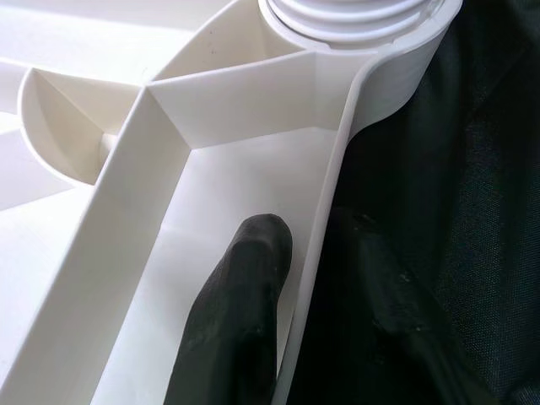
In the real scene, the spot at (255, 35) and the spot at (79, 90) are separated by 70 millimetres, point to point.
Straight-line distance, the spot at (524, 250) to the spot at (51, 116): 166 millimetres.
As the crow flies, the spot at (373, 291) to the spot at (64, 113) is 134 millimetres.
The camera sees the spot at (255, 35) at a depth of 128 millimetres.
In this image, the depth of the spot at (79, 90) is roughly 128 millimetres.
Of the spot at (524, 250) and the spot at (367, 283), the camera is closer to the spot at (367, 283).
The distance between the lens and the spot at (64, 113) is 133 millimetres.
